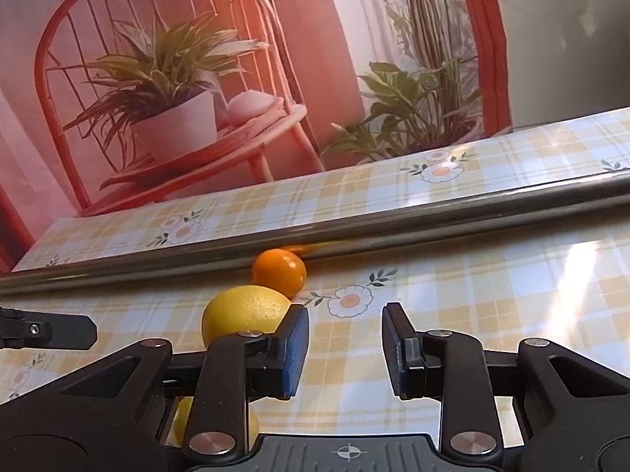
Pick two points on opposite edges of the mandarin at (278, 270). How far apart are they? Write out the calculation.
Physical size ≈ 4.0 cm
Edge pixels: (255, 260), (305, 282)
Apparent size = sqrt((305 - 255)^2 + (282 - 260)^2) = 55 px
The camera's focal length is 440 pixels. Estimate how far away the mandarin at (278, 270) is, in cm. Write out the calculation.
Distance from the camera = focal length * physical size / apparent size = 440 * 4.0 / 55 = 32.0 cm
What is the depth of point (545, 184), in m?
0.294
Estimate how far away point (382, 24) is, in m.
0.775
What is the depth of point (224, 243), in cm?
35.1
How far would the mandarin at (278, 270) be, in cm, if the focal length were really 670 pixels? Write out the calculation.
Distance from the camera = focal length * physical size / apparent size = 670 * 4.0 / 55 = 48.7 cm
